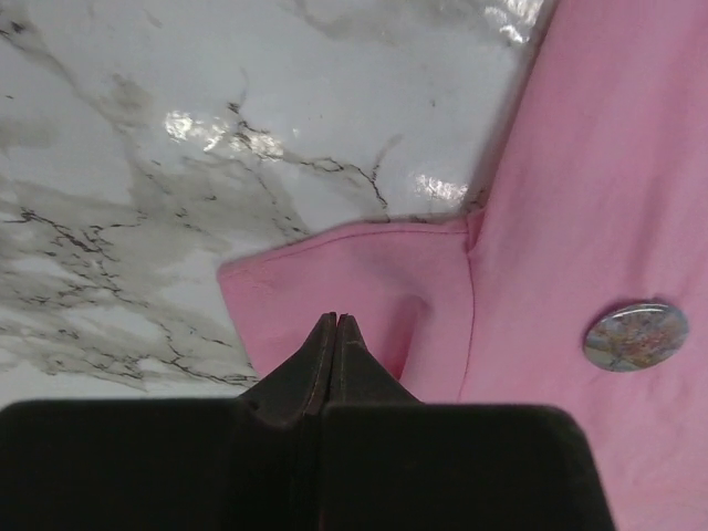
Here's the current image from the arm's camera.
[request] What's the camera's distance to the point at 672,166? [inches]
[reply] 6.2 in
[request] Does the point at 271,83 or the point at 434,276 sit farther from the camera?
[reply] the point at 434,276
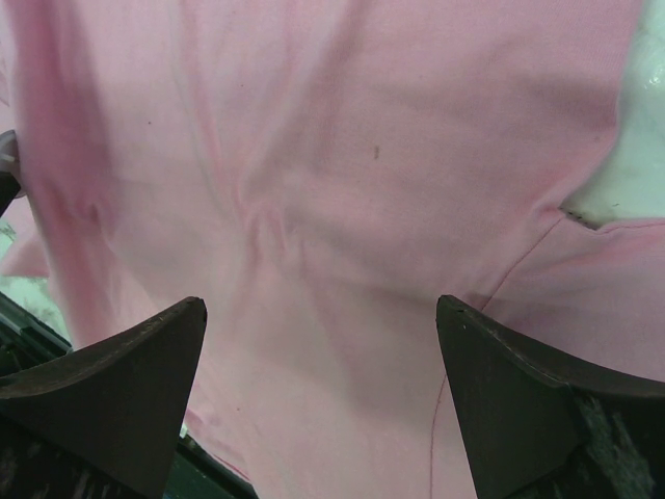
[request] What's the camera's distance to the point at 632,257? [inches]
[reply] 4.8 in
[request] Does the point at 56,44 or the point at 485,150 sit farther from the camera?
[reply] the point at 56,44
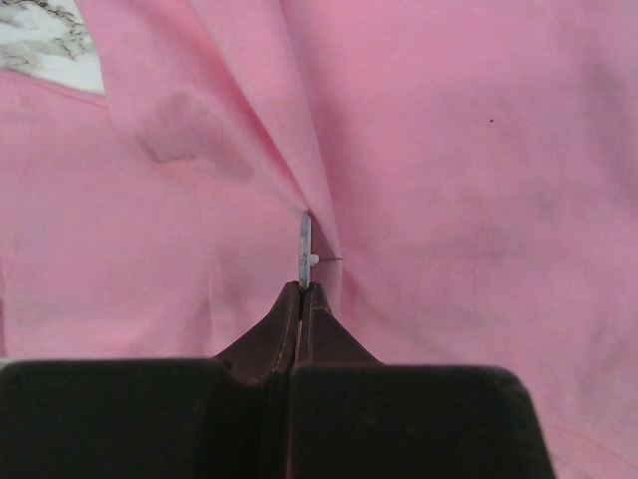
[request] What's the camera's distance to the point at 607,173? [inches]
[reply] 6.1 in
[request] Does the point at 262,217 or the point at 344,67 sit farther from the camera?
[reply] the point at 262,217
